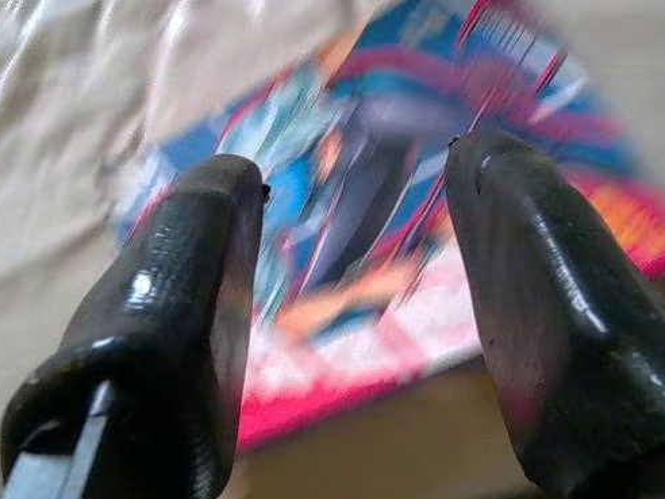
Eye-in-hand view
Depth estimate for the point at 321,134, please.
approximately 23.0 centimetres

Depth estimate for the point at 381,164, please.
approximately 21.5 centimetres

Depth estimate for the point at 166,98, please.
approximately 27.2 centimetres

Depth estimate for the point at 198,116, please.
approximately 26.1 centimetres

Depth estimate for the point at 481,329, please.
approximately 8.9 centimetres

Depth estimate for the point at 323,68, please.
approximately 24.0 centimetres

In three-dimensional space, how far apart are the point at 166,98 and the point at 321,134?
approximately 9.3 centimetres

